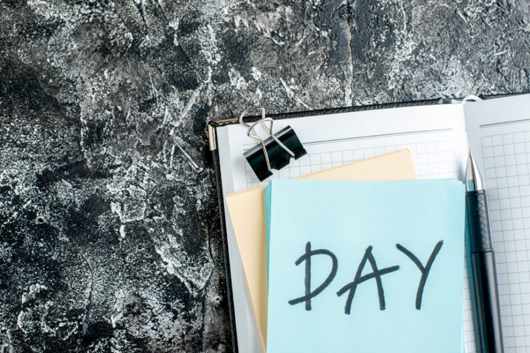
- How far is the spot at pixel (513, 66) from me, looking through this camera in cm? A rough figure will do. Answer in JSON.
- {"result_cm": 25}
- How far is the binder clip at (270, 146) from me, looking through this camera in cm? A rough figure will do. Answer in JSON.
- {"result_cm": 23}
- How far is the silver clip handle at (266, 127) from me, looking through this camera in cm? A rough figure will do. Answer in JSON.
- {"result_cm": 24}
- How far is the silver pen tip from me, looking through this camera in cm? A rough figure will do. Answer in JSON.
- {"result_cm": 23}
